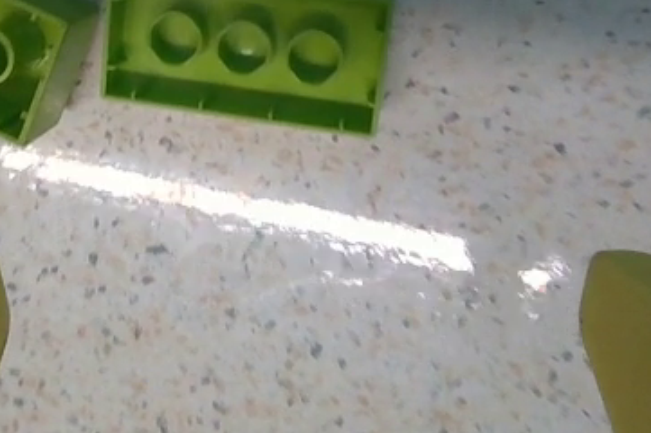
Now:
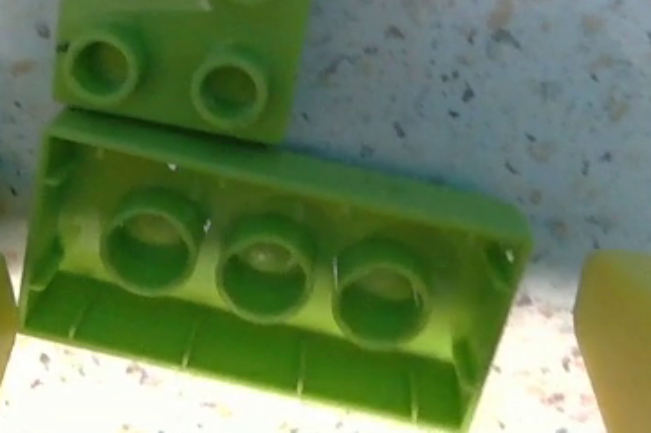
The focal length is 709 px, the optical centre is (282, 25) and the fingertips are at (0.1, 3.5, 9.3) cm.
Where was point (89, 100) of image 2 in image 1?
out of view
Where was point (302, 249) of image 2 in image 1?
[264, 28]
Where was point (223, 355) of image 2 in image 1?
[223, 102]
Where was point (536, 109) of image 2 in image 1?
out of view
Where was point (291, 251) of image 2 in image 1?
[259, 31]
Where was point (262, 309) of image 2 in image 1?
[245, 70]
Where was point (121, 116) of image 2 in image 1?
out of view
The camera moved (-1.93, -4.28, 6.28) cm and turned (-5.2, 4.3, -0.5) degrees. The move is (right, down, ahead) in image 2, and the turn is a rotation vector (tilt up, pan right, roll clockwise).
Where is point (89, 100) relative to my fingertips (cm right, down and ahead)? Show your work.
In image 1: out of view, so can't triangulate
Estimated depth ≈ 9.0 cm
Right of the camera = (x − centre x) × depth / focal length = (89 − 282) × 9.0 / 709 = -2.4 cm
Down from the camera = (y − centre y) × depth / focal length = (100 − 25) × 9.0 / 709 = 1.0 cm
From the fingertips = (right, down, depth) − fingertips = (-2.4, 1.0, 9.0) − (0.1, 3.5, 9.3) = (-2.5, -2.5, -0.3) cm
If I closed now, would that point be between the fingertips? no
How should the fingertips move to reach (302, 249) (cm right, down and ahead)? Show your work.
In image 1: (264, 28)
Lens distortion: small
Corrected for the turn = (264, 28) rotated by (5.2, -4.3, 0.5) degrees = (211, -37)
Parallax in y = -37 − 249 = -286 px
Pixels from centre = -37 − 25 = -62 px
Depth = (focal length × move down − pixels from centre × move ahead) / parallax = (709 × (-4.28) − (-62) × 6.28) / (-286) = (-3034.52 − (-389.36)) / (-286) = -2645.16 / (-286) = 9.2 cm
Right of the camera = (x − centre x) × depth / focal length = (302 − 282) × 9.2 / 709 = 0.3 cm
Down from the camera = (y − centre y) × depth / focal length = (249 − 25) × 9.2 / 709 = 2.9 cm
From the fingertips = (right, down, depth) − fingertips = (0.3, 2.9, 9.2) − (0.1, 3.5, 9.3) = (0.2, -0.6, -0.1) cm
If I closed now, would that point be between the fingertips? yes
